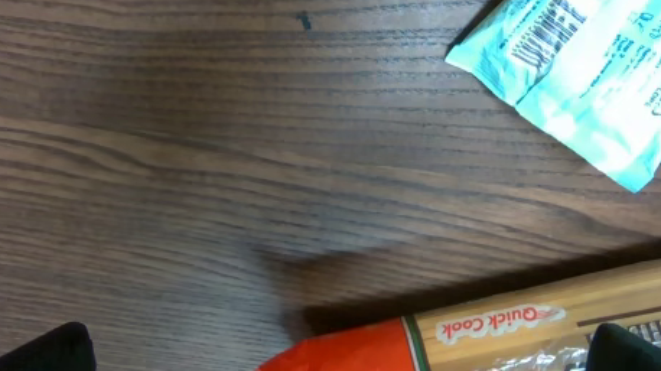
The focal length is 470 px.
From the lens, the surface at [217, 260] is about 21.6 centimeters away.
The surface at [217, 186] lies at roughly 20.4 centimeters from the camera.
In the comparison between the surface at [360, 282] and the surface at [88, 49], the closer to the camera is the surface at [88, 49].
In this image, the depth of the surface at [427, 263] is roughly 21.5 centimeters.
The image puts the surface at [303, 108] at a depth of 19.3 centimeters.
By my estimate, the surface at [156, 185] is 20.4 centimeters from the camera.
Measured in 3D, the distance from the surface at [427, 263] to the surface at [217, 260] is 9.7 centimeters.
